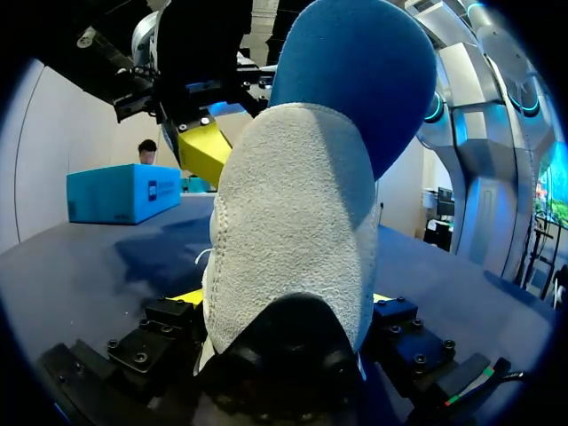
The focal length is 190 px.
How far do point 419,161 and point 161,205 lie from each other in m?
3.101

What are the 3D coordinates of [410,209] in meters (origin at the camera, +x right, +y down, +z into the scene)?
(1.919, -0.115, 2.343)

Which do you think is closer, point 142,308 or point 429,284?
point 142,308

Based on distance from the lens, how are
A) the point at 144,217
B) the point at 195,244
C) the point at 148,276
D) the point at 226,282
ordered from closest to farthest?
the point at 226,282 < the point at 148,276 < the point at 195,244 < the point at 144,217

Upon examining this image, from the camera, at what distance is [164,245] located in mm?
254

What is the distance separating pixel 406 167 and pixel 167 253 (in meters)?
2.899

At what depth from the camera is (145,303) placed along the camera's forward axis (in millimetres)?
118

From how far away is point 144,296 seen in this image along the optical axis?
0.414ft

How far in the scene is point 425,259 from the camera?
0.239 m

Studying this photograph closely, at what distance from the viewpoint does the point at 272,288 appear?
4.7cm

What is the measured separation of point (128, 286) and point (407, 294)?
0.951ft

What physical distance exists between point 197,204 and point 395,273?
68.1 cm

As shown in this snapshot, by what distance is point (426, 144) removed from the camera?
0.498 m

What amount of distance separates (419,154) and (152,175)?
10.266ft

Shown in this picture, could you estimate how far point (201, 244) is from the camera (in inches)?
10.87

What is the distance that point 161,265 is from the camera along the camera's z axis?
189 mm

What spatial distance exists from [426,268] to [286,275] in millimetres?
271

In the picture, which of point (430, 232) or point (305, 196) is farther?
point (430, 232)

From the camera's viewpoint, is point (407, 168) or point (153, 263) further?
point (407, 168)

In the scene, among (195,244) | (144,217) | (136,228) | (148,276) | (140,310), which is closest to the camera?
(140,310)

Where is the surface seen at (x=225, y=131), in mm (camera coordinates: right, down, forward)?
(-741, -1124, 2203)

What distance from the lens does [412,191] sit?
2289 millimetres

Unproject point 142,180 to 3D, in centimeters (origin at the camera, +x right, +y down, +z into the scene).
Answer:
(-34.0, -9.0, 35.7)
